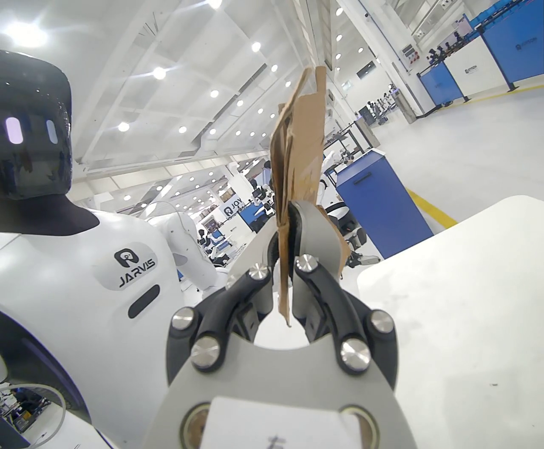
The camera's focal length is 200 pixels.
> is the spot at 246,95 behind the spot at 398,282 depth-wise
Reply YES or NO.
YES
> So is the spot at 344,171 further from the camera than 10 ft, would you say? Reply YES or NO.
NO
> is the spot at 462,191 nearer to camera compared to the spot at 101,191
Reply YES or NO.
YES
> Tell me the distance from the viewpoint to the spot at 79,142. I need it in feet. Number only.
11.0
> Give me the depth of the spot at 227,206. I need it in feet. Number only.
19.0
